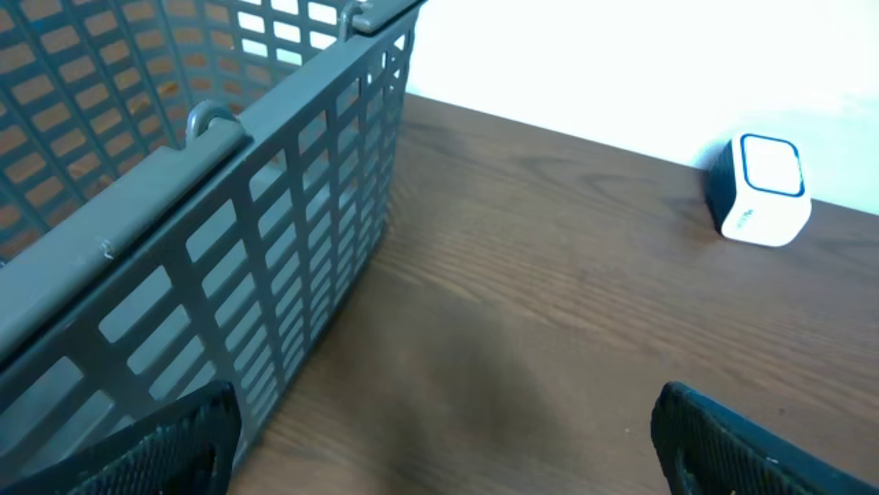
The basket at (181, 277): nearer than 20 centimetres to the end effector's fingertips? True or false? True
